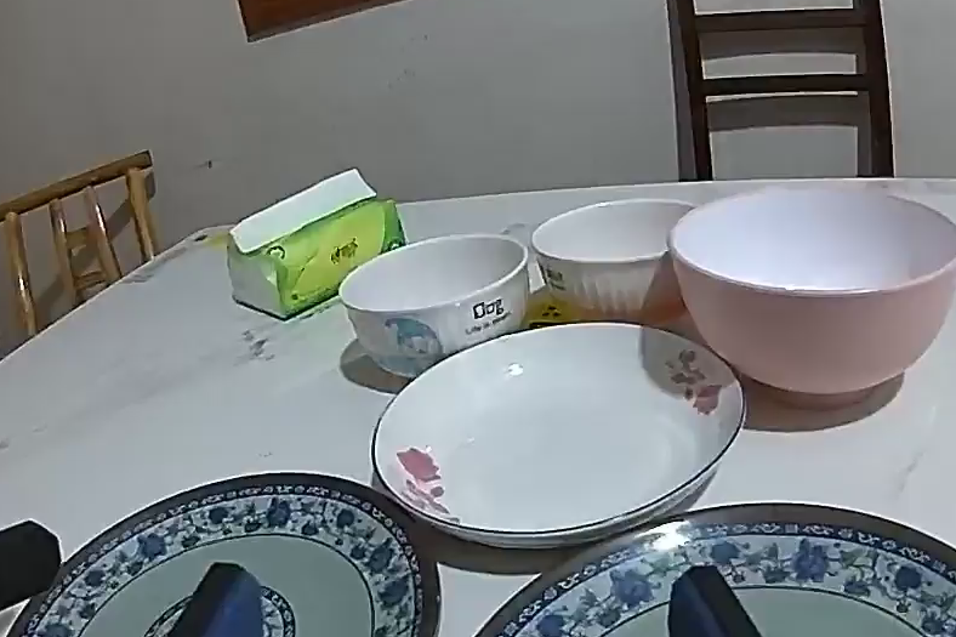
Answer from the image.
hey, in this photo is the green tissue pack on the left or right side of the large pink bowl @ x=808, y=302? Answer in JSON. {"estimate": "left"}
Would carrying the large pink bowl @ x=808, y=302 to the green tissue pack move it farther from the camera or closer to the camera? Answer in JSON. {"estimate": "farther"}
